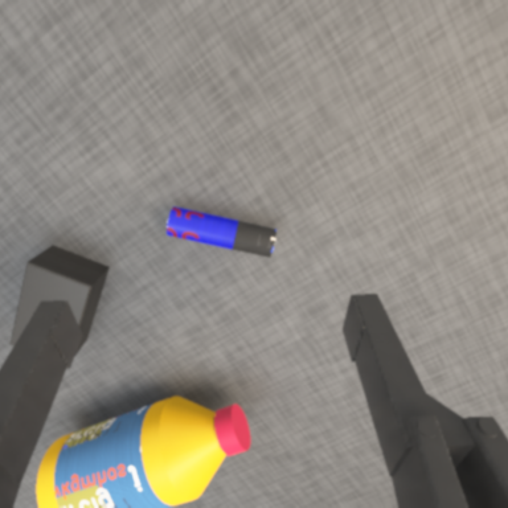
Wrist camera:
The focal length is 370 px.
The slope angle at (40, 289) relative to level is 0 deg.
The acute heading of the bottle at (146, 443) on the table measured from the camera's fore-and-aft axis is 63 deg.
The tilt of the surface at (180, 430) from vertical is 21 deg.
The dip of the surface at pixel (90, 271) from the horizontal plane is 90 deg.
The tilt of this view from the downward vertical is 22 deg.
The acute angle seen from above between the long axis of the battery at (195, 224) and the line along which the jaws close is 13 deg.
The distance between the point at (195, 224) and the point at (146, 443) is 14.5 cm.
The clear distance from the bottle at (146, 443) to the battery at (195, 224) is 10.7 cm.
